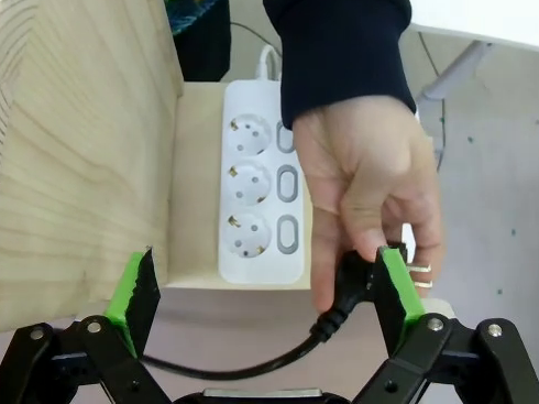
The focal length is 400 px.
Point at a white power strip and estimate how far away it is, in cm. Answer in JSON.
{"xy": [262, 236], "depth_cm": 31.5}
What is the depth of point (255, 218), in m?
0.32
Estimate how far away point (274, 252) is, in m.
0.31
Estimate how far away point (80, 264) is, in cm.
14.6
